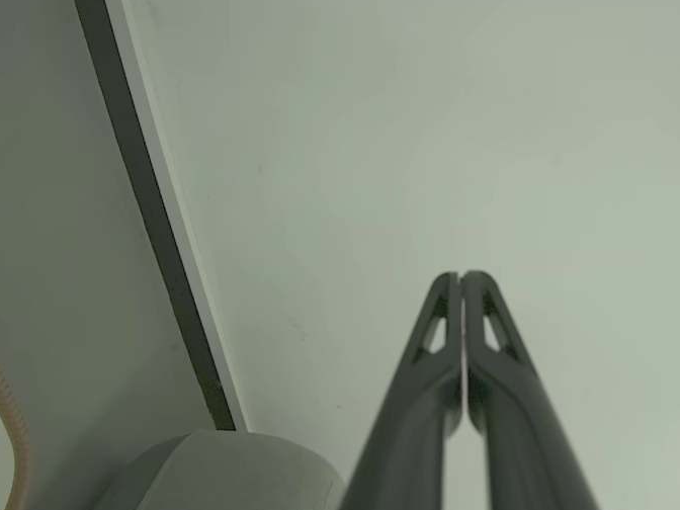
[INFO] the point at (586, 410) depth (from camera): 84.1 centimetres
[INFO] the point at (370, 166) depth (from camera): 70.1 centimetres
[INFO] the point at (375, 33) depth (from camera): 61.0 centimetres
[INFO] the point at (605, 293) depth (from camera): 71.4 centimetres
